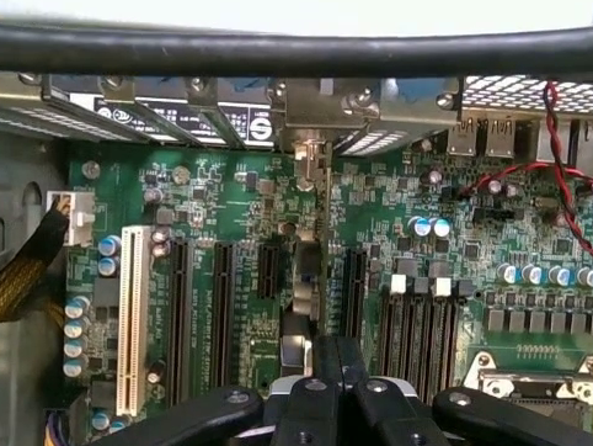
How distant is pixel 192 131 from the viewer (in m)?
0.19

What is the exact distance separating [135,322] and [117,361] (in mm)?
28

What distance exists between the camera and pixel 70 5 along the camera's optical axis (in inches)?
2.92

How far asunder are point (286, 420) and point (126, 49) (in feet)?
0.24

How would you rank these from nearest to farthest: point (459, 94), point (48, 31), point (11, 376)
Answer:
point (48, 31), point (459, 94), point (11, 376)

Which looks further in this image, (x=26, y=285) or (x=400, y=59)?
(x=26, y=285)

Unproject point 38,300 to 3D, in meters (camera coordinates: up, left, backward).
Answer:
(-0.033, 0.111, -0.208)

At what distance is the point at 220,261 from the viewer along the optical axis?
0.22 meters

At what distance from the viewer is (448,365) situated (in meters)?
0.23

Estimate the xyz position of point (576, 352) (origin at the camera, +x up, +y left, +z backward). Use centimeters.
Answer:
(-6.5, -14.0, -23.9)

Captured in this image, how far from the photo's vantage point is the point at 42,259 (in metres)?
0.17

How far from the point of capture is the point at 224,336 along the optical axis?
228 millimetres

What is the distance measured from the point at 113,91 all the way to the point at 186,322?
0.440 feet

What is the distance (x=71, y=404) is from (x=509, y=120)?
23.1 centimetres

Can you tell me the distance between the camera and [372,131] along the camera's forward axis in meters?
0.14

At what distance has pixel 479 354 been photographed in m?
0.24

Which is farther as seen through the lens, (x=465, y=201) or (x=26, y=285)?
(x=465, y=201)

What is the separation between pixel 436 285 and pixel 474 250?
32 millimetres

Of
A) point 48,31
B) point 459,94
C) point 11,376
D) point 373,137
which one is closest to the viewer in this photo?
point 48,31

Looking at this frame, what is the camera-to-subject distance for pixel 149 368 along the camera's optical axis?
226 mm

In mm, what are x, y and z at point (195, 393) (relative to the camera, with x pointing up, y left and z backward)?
(-81, 48, -230)

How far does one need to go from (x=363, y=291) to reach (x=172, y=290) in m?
0.09

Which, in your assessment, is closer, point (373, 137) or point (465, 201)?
point (373, 137)
